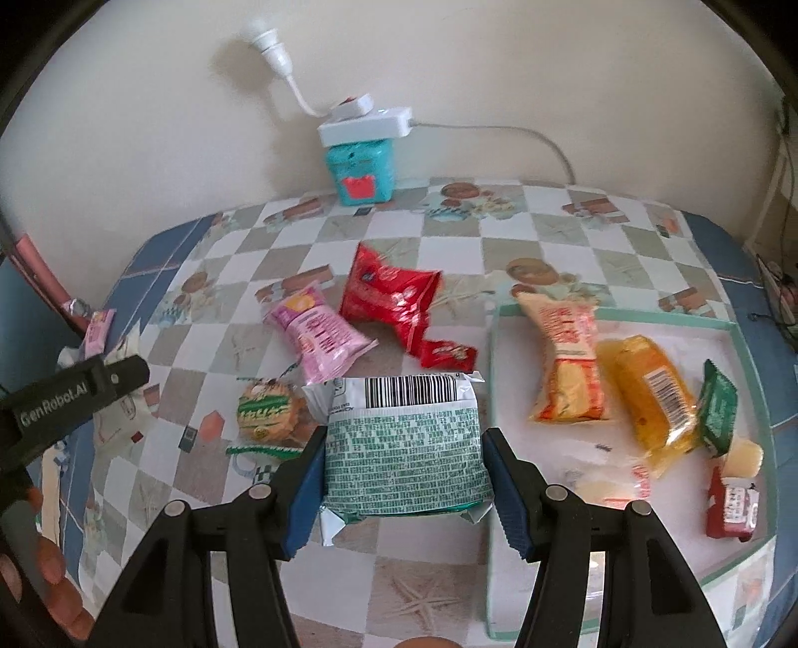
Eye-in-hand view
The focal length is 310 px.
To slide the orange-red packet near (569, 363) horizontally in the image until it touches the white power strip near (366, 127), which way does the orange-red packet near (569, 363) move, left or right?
left
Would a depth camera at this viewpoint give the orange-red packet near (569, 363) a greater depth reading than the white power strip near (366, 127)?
no
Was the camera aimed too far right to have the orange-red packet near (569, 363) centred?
no
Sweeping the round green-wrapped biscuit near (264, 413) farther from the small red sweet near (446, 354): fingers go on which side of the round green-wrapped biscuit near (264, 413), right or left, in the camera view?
right
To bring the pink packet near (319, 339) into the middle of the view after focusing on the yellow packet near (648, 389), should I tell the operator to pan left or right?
left
